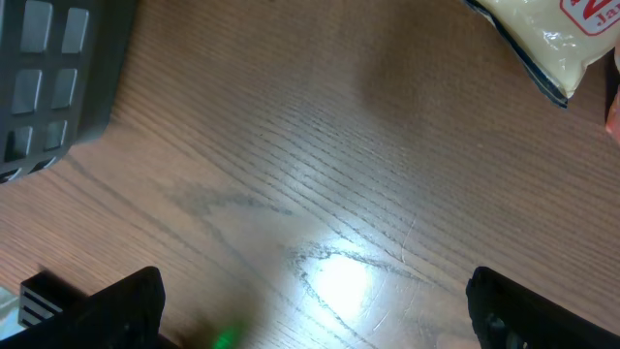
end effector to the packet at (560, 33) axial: 0.074 metres
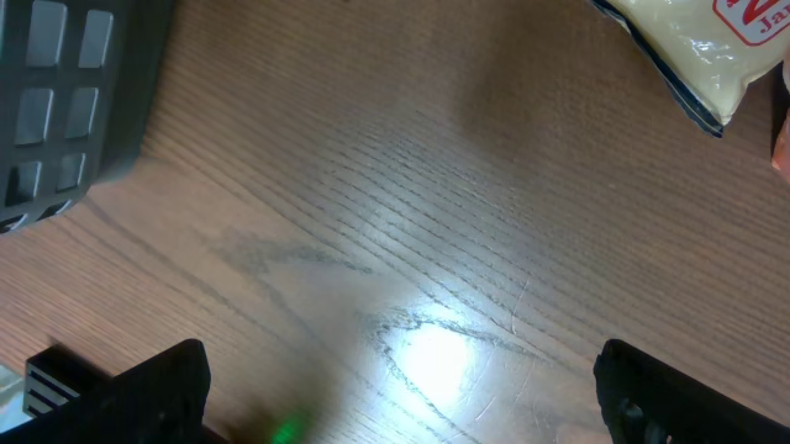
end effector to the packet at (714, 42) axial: 0.074 metres
